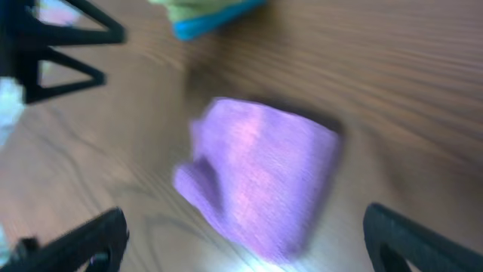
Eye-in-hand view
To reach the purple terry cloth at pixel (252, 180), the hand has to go right.
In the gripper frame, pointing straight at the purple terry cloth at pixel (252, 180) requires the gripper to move down.
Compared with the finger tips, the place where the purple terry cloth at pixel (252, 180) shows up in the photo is higher.
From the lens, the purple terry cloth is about 8.9 inches away.
